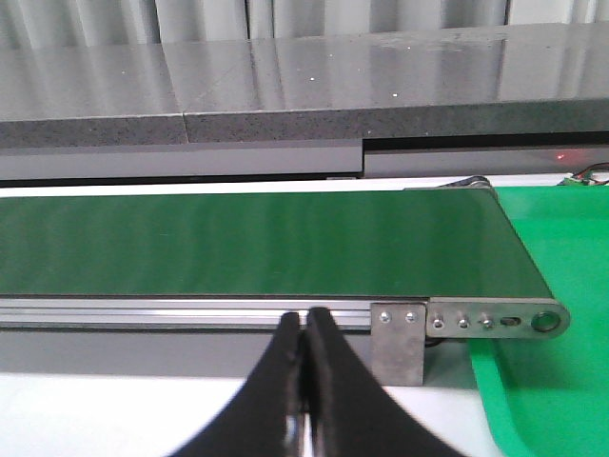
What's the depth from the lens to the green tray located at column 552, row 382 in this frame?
30.7 centimetres
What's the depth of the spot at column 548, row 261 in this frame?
42.6 centimetres
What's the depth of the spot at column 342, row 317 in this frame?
29.9 centimetres
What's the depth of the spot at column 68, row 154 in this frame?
64.4 centimetres
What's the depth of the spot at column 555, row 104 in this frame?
53.8 centimetres
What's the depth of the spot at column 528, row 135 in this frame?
57.6 centimetres
